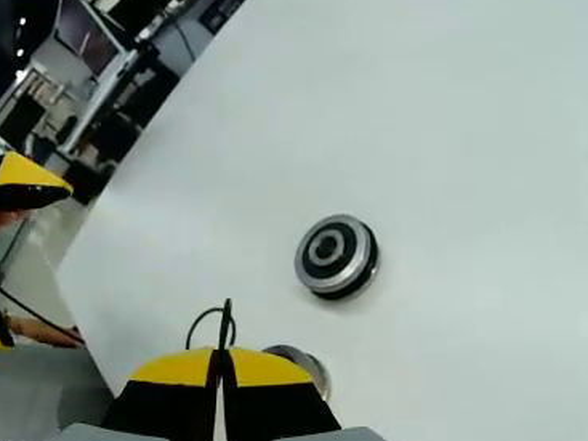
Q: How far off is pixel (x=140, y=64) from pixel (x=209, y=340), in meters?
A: 0.69 meters
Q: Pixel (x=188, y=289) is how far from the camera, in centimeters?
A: 25 centimeters
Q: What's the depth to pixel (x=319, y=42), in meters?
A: 0.34 meters
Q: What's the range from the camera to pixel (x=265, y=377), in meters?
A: 0.09 meters
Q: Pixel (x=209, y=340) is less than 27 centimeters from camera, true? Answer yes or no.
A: yes
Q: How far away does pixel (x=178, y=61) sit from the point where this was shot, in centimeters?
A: 188 centimeters
